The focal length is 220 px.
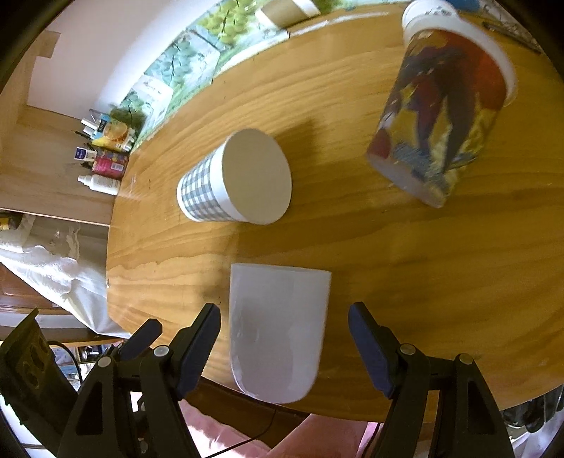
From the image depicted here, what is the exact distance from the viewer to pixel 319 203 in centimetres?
16.2

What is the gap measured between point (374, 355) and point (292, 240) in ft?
0.36

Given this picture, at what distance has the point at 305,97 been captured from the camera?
0.18m

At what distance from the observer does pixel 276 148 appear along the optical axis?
6.25 inches

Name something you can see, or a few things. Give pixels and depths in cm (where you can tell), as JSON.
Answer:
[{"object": "wooden table", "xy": [423, 282], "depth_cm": 12.0}, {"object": "plain white cup", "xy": [278, 331]}]

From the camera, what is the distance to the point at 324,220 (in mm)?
158

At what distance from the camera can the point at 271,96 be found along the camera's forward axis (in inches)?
7.89

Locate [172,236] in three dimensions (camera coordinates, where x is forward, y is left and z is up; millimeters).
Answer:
(259, 148, 16)

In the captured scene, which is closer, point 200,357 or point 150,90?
point 200,357

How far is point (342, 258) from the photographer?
150mm

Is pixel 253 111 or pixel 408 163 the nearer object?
pixel 408 163

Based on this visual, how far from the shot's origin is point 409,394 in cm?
5.0

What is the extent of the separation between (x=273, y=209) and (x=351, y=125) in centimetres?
9.6

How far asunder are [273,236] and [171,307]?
17.8 cm

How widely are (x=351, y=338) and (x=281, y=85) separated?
0.852 feet

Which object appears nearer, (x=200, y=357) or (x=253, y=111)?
(x=200, y=357)

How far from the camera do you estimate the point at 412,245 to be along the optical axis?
4.95 inches

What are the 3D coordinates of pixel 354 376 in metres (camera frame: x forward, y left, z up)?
(0.134, -0.051, -0.094)
